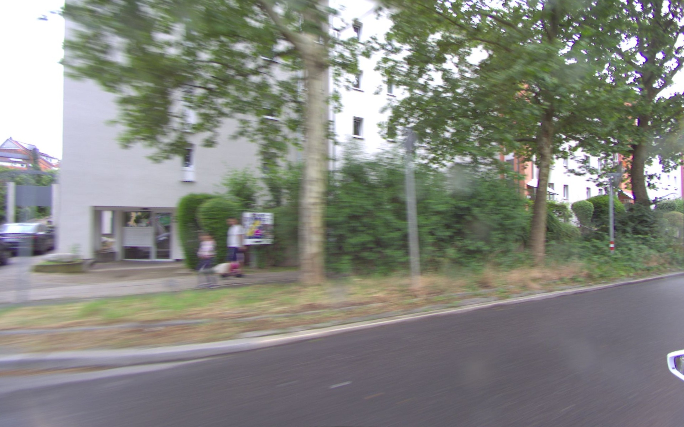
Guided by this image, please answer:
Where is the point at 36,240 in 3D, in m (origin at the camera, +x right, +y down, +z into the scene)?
(-14.04, 1.06, 15.95)

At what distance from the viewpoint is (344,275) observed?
695cm

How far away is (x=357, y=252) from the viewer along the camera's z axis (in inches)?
294

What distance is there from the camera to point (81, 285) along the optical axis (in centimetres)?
854

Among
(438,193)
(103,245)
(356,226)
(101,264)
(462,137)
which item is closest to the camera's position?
(356,226)

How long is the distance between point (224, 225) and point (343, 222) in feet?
19.9

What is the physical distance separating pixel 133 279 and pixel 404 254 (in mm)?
7135

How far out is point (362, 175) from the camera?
7.34 metres

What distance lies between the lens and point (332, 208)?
681cm

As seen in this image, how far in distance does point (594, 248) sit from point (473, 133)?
19.5 ft

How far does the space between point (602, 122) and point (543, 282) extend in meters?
6.86

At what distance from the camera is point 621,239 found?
11579 mm

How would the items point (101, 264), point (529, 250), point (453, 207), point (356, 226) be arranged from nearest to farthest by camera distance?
1. point (356, 226)
2. point (453, 207)
3. point (529, 250)
4. point (101, 264)

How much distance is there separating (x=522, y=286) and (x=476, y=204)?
2.11 m

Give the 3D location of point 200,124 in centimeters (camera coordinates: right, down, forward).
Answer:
(-443, -270, 1079)

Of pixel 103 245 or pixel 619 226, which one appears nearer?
pixel 619 226

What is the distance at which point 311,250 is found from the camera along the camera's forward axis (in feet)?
21.2

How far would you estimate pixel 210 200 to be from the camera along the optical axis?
38.3 ft

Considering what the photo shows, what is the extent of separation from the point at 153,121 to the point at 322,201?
481 centimetres

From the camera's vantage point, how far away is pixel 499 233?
873 cm

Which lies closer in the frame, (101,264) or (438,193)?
(438,193)

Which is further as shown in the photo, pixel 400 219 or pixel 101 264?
pixel 101 264

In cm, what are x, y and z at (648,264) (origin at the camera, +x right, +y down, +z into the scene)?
(920, 141, 1062)
